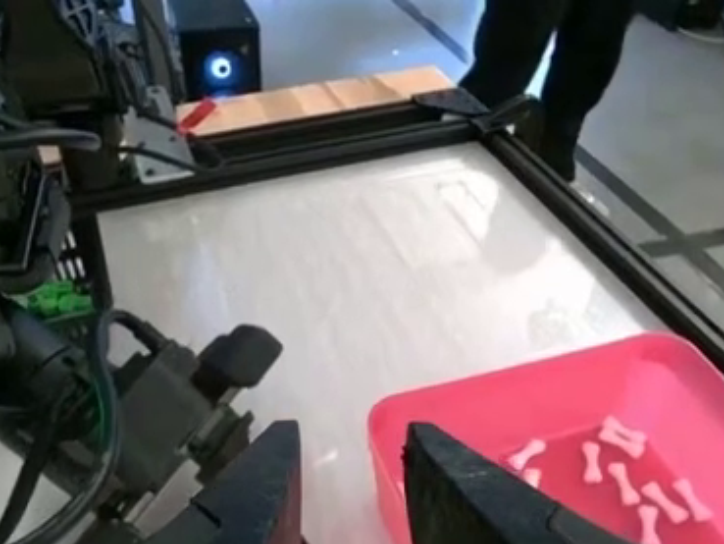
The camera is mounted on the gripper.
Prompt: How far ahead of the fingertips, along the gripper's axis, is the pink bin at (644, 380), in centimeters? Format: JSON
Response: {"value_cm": 23.8}

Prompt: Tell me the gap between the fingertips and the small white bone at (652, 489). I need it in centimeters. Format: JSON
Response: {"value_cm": 30.0}

